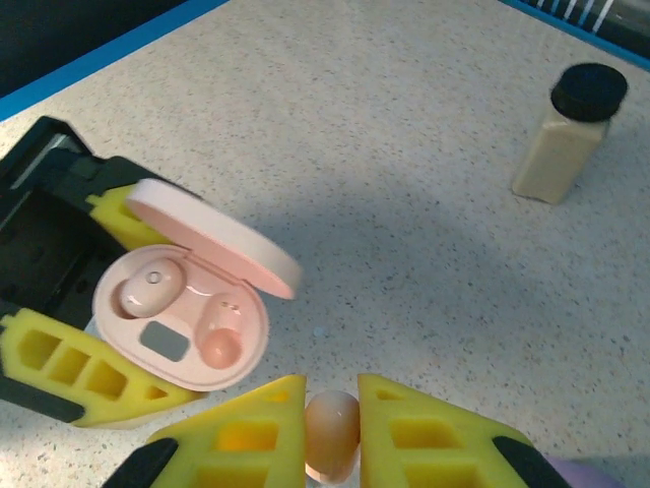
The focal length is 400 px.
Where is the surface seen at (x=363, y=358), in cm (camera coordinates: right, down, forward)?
(2.7, 8.1, 29.3)

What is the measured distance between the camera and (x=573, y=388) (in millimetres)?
267

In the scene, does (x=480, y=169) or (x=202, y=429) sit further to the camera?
(x=480, y=169)

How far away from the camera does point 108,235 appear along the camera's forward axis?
0.513 feet

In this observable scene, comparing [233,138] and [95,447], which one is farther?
[233,138]

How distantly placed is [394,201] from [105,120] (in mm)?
350

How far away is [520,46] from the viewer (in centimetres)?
43.8

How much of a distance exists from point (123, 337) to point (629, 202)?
38.3 centimetres

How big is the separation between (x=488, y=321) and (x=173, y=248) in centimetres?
24.1

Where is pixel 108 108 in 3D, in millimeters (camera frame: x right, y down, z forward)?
(-259, -166, 467)

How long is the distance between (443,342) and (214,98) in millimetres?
359

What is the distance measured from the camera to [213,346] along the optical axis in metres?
0.132

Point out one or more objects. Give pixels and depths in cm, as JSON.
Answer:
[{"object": "lid", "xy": [218, 239], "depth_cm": 10.9}, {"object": "pink earbud", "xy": [332, 438], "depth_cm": 8.5}, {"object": "open pink case", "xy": [184, 320], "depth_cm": 13.2}, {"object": "empty socket", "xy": [218, 349], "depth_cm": 13.2}]

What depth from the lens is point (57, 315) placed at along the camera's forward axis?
162mm

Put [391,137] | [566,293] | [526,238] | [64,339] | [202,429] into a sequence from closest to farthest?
1. [202,429]
2. [64,339]
3. [566,293]
4. [526,238]
5. [391,137]

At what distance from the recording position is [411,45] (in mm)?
459

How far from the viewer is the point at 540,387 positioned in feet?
0.885

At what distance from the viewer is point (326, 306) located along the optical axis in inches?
12.45
